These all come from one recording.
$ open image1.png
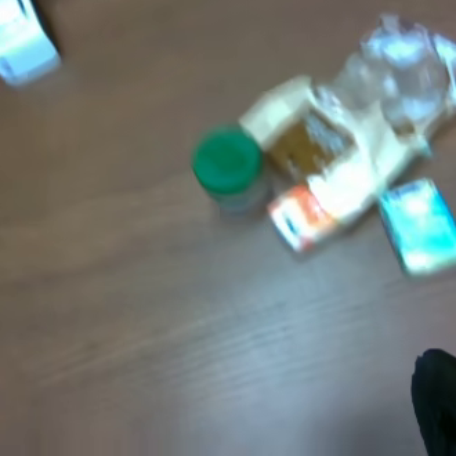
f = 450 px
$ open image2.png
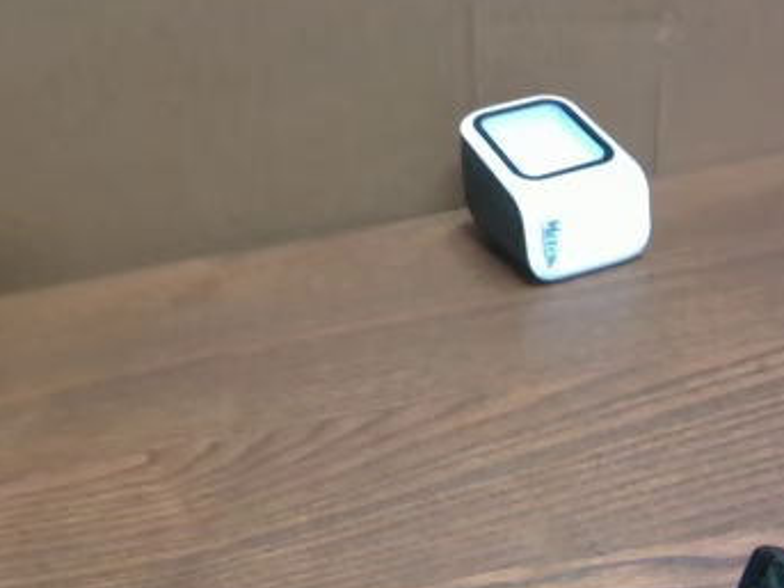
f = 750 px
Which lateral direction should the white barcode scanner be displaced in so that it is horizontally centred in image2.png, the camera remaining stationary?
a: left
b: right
a

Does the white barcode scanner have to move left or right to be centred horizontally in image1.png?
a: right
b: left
a

